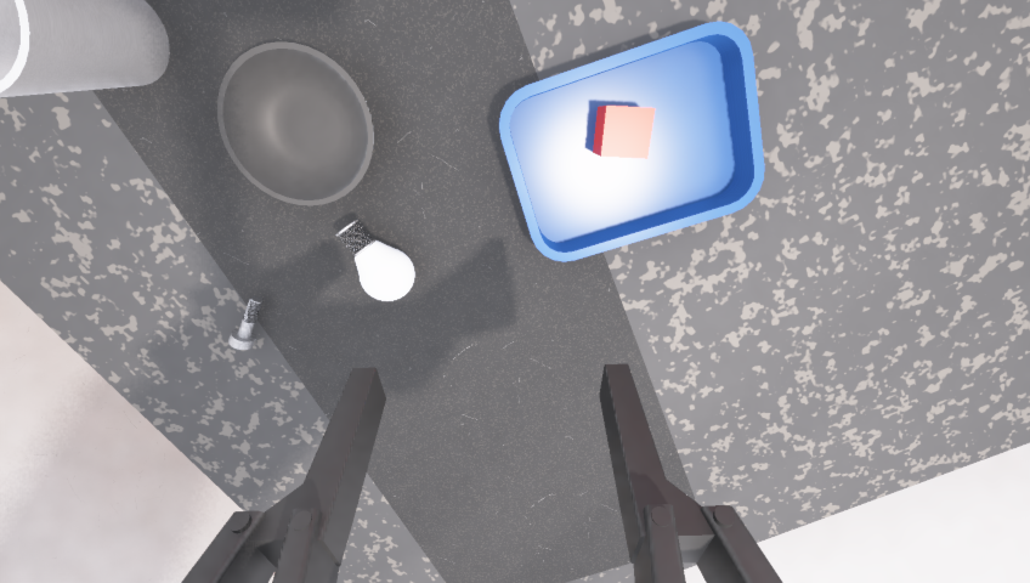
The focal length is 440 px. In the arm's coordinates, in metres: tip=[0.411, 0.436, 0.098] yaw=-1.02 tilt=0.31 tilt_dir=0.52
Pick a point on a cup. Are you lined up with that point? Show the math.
Cup: pixel (79, 45)
Where the gripper would land: (500, 255)
Gap right in the image ≈ -0.176 m
Gap up in the image ≈ 0.117 m
Image right, in the arm's axes = (cos(yaw), sin(yaw)) = (cos(-1.02), sin(-1.02)) = (0.523, -0.852)
Image up, in the arm's axes = (-sin(yaw), cos(yaw)) = (0.852, 0.523)
Move = gap right × image right + gap up × image up = -0.176 × (0.523, -0.852) + 0.117 × (0.852, 0.523) = (0.008, 0.211) m
Goal = tip + move = (0.411, 0.436) + (0.008, 0.211) = (0.419, 0.647) m
Length of the move = √(0.008² + 0.211²) = 0.211 m
Lined up (within 0.02 m)? 0.211 ≥ 0.02, so no
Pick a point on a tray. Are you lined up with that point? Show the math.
Tray: pixel (684, 151)
Where the gripper would land: (500, 255)
Gap right in the image ≈ 0.112 m
Gap up in the image ≈ 0.065 m
Image right, in the arm's axes = (cos(yaw), sin(yaw)) = (cos(-1.02), sin(-1.02)) = (0.523, -0.852)
Image up, in the arm's axes = (-sin(yaw), cos(yaw)) = (0.852, 0.523)
Move = gap right × image right + gap up × image up = 0.112 × (0.523, -0.852) + 0.065 × (0.852, 0.523) = (0.114, -0.061) m
Goal = tip + move = (0.411, 0.436) + (0.114, -0.061) = (0.525, 0.375) m
Length of the move = √(0.114² + (-0.061)²) = 0.129 m
Lined up (within 0.02 m)? 0.129 ≥ 0.02, so no
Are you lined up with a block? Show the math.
Block: pixel (623, 131)
Where the gripper would land: (500, 255)
Gap right in the image ≈ 0.069 m
Gap up in the image ≈ 0.077 m
Image right, in the arm's axes = (cos(yaw), sin(yaw)) = (cos(-1.02), sin(-1.02)) = (0.523, -0.852)
Image up, in the arm's axes = (-sin(yaw), cos(yaw)) = (0.852, 0.523)
Move = gap right × image right + gap up × image up = 0.069 × (0.523, -0.852) + 0.077 × (0.852, 0.523) = (0.102, -0.019) m
Goal = tip + move = (0.411, 0.436) + (0.102, -0.019) = (0.513, 0.417) m
Length of the move = √(0.102² + (-0.019)²) = 0.104 m
Lined up (within 0.02 m)? 0.104 ≥ 0.02, so no
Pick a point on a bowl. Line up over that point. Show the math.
Bowl: pixel (295, 123)
Where the gripper would land: (500, 255)
Gap right in the image ≈ -0.117 m
Gap up in the image ≈ 0.085 m
Image right, in the arm's axes = (cos(yaw), sin(yaw)) = (cos(-1.02), sin(-1.02)) = (0.523, -0.852)
Image up, in the arm's axes = (-sin(yaw), cos(yaw)) = (0.852, 0.523)
Move = gap right × image right + gap up × image up = -0.117 × (0.523, -0.852) + 0.085 × (0.852, 0.523) = (0.011, 0.144) m
Goal = tip + move = (0.411, 0.436) + (0.011, 0.144) = (0.422, 0.580) m
Length of the move = √(0.011² + 0.144²) = 0.144 m
Lined up already (within 0.02 m)? 0.144 ≥ 0.02, so no
